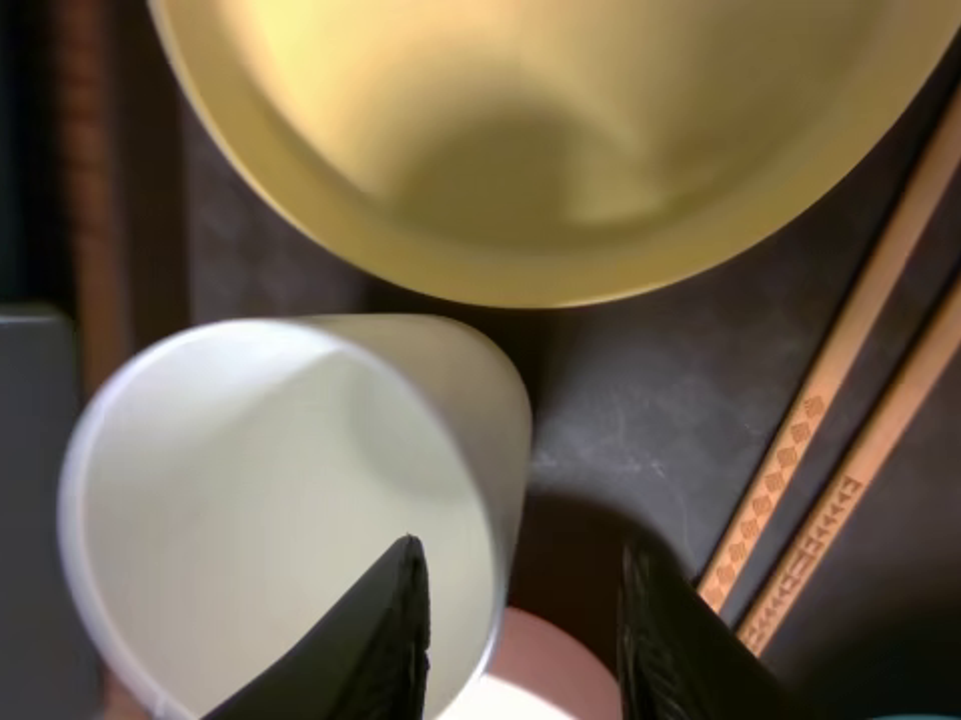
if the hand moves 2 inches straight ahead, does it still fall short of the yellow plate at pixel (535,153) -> yes
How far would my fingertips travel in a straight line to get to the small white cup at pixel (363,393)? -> 97 millimetres
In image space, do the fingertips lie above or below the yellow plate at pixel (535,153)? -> below
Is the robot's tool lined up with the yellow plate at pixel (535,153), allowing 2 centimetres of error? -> no
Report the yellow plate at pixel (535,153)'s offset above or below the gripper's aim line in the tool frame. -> up by 50 millimetres
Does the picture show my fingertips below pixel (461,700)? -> no
